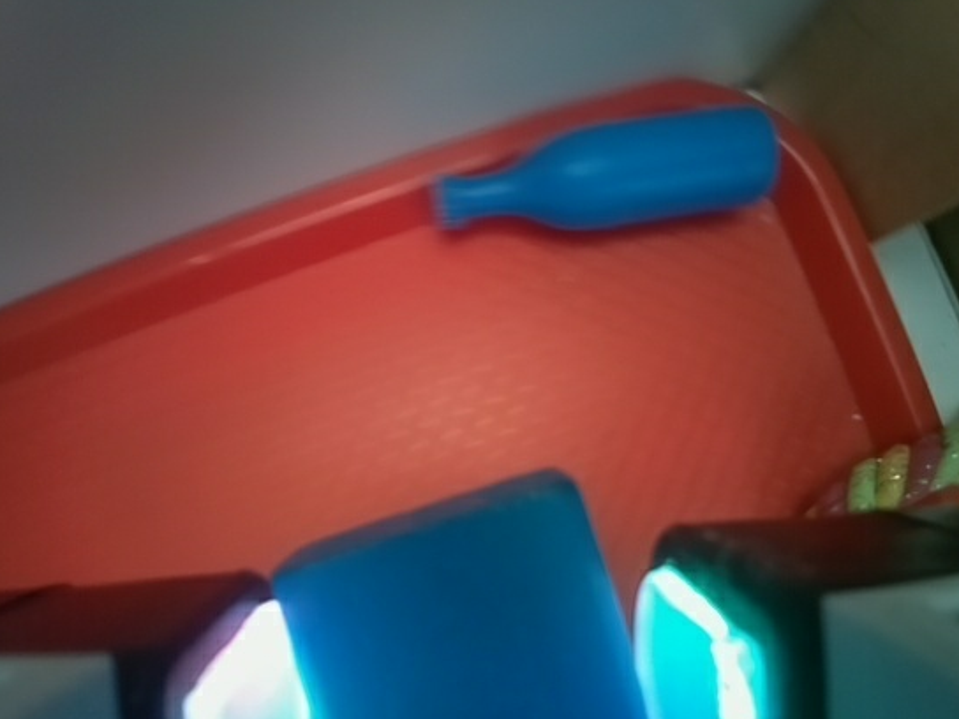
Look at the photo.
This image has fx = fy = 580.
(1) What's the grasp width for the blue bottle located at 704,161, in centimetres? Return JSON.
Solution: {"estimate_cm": 3.1}
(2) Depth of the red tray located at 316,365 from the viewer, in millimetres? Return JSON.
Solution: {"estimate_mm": 197}
